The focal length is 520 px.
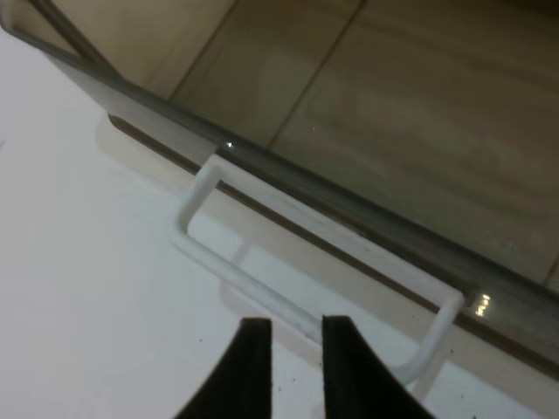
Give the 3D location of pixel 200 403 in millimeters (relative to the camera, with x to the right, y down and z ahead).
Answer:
(-12, 29, 82)

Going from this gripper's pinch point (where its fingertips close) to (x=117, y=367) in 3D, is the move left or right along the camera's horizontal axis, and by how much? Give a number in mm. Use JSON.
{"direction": "left", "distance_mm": 80}

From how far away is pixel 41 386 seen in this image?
256 mm

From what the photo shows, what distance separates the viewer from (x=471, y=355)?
8.43 inches

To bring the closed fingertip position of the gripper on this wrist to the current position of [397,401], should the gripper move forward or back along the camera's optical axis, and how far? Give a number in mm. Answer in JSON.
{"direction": "back", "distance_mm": 39}

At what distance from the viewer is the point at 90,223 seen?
0.280 m

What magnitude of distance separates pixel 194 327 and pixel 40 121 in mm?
163

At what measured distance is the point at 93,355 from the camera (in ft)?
0.832

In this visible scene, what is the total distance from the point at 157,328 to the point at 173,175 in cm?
7.9

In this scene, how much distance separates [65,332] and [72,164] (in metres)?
0.093

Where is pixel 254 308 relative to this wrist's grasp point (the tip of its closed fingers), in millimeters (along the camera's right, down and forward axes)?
(-15, 13, 122)

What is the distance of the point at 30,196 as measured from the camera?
297mm

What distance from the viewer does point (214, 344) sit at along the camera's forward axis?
0.785 ft

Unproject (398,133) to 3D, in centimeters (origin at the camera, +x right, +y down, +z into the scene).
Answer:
(5.9, -3.8, 25.6)

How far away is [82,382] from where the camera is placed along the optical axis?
25.0 centimetres

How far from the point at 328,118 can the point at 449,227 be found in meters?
0.082

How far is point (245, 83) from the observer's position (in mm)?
290

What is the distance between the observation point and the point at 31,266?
0.281 m

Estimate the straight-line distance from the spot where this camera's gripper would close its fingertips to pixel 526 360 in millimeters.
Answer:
131

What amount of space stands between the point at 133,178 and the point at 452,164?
16.2 cm

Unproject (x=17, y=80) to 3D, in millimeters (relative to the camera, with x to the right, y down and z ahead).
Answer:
(-162, -82, 330)

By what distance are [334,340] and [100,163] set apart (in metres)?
0.224
